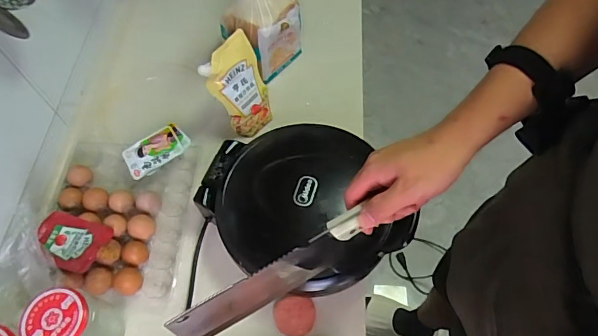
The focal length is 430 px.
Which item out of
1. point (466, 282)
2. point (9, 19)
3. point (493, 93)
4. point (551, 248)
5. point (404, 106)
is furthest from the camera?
point (404, 106)

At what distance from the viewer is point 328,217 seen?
0.650m

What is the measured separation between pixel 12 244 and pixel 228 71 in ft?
1.383

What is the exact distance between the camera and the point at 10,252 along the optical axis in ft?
2.056

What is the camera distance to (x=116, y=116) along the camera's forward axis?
893mm

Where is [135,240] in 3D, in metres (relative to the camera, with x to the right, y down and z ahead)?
(-0.270, 0.119, 0.716)

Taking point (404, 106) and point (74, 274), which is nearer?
point (74, 274)

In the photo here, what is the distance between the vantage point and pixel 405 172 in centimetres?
40.2

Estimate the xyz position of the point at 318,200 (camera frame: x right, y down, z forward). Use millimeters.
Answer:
(30, 49, 661)

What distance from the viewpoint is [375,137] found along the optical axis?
1.887m

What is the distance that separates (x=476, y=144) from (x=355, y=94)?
0.667 meters

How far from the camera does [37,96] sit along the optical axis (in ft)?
2.399

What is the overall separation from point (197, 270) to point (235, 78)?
1.111ft

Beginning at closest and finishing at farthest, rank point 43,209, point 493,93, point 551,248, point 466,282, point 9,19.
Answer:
point 551,248
point 493,93
point 466,282
point 9,19
point 43,209

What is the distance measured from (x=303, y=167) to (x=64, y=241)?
402 mm

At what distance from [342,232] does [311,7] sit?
2.508ft

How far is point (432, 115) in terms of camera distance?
195.1 centimetres

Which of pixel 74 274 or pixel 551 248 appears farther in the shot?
pixel 74 274

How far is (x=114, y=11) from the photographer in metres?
1.024

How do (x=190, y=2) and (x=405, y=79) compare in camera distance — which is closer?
(x=190, y=2)

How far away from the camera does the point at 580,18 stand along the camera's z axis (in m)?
0.388

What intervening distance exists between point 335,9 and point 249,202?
652 millimetres

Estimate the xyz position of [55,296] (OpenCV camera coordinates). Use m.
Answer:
(-0.319, 0.169, 0.570)
